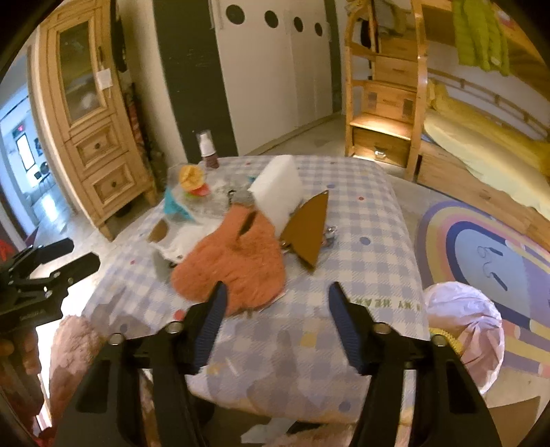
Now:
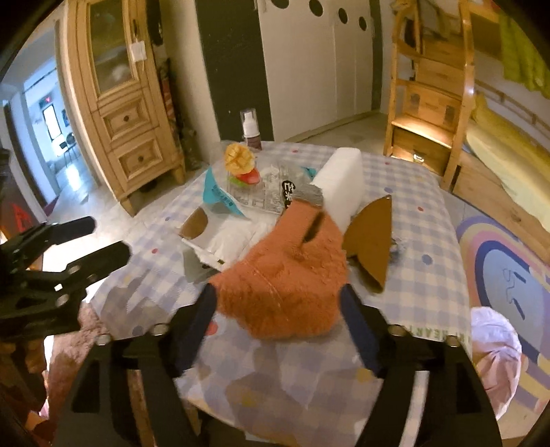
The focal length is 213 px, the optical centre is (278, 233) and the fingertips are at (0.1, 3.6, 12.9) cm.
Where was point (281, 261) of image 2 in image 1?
[222, 251]
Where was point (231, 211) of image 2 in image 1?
[187, 219]
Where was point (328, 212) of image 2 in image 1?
[261, 210]
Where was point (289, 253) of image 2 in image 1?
[229, 245]
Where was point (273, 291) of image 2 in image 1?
[216, 272]
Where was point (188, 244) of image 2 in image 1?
[154, 246]
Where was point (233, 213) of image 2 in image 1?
[188, 221]
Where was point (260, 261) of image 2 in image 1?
[205, 251]
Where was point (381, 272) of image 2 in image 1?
[313, 254]
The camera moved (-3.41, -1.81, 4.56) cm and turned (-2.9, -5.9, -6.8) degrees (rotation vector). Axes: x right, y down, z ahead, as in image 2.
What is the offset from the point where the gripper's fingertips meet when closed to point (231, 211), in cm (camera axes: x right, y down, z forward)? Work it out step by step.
Match in image 1: (187, 219)
Lens distortion: too large to triangulate
Depth ≈ 17.9 cm
Right of the camera = (x − centre x) × depth ÷ focal length = (231 − 278) × 17.9 ÷ 213 = -3.9 cm
Down from the camera = (y − centre y) × depth ÷ focal length = (211 − 233) × 17.9 ÷ 213 = -1.8 cm
Offset = (right, down, depth) − fingertips = (-3.9, -1.8, 17.9) − (0.1, 3.6, 12.9) = (-4.0, -5.4, 5.0) cm
Between the fingers? no
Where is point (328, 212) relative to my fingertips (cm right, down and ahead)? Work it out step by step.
Match in image 1: (261, 210)
Lens distortion: small
Without the rotation = (261, 210) rotated by (2.9, 5.9, 6.8) degrees = (286, 199)
Parallax in x = 286 − 328 = -42 px
Pixels from centre = 286 − 278 = 8 px
Depth = (focal length × move right − pixels from centre × move ahead) ÷ parallax = (213 × (-3.41) − 8 × 4.56) ÷ (-42) = (-726.33 − 36.48) ÷ (-42) = -762.81 ÷ (-42) = 18.2 cm
Right of the camera ≈ 4.4 cm
Down from the camera ≈ -1.9 cm
Offset = (right, down, depth) − fingertips = (4.4, -1.9, 18.2) − (0.1, 3.6, 12.9) = (4.3, -5.5, 5.3) cm
Between the fingers? no
